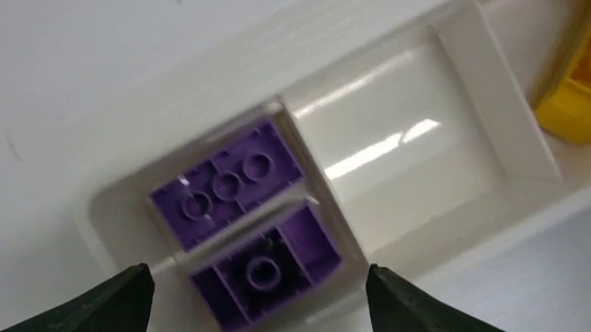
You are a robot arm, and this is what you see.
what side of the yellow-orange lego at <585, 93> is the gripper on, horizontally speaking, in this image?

Left

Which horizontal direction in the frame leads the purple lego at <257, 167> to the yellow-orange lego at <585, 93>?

Right

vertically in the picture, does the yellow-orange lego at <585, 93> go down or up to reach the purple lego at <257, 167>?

Down

